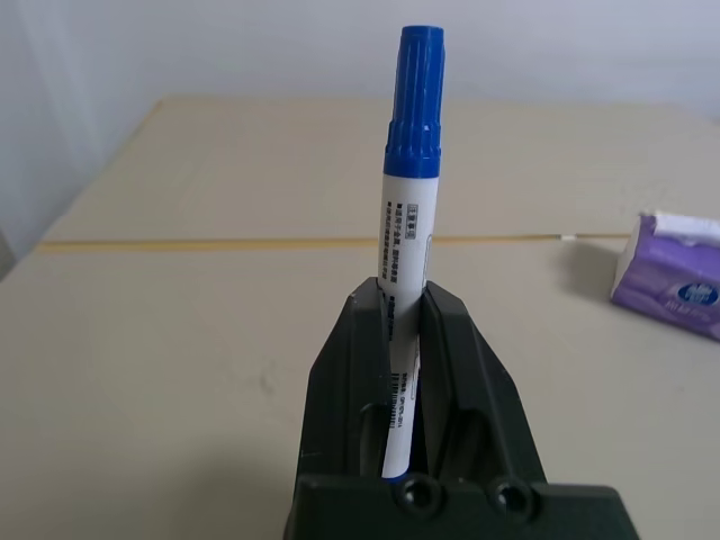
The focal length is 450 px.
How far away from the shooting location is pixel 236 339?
1.155 ft

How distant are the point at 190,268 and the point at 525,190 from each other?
40.5cm

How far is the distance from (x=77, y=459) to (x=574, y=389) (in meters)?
0.34

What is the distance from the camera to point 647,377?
1.083 feet

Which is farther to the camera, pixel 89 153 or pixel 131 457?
pixel 89 153

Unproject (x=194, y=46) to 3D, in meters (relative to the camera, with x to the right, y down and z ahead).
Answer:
(-0.270, -0.368, 0.717)

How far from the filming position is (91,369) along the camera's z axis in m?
0.33

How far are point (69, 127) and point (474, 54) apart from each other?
0.73 m

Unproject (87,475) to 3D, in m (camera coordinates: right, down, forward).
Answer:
(-0.164, 0.123, 0.264)

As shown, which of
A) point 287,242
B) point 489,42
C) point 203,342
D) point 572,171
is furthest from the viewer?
point 489,42

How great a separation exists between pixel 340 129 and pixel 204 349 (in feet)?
1.50

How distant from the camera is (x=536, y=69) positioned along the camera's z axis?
2.602ft

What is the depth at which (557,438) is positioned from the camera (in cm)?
28.9

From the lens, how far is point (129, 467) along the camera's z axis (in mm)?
268

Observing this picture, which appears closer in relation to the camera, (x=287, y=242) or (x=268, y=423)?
(x=268, y=423)

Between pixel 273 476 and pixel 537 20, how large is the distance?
80.9 centimetres

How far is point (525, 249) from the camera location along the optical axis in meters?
0.46

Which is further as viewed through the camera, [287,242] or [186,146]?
[186,146]

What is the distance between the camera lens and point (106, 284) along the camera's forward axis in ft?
1.31

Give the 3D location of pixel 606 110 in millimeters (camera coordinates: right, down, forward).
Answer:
(447, -292, 794)

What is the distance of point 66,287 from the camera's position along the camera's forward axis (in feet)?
1.29

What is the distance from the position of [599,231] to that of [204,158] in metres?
0.50

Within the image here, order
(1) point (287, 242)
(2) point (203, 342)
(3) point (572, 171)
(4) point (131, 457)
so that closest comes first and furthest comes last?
(4) point (131, 457) < (2) point (203, 342) < (1) point (287, 242) < (3) point (572, 171)
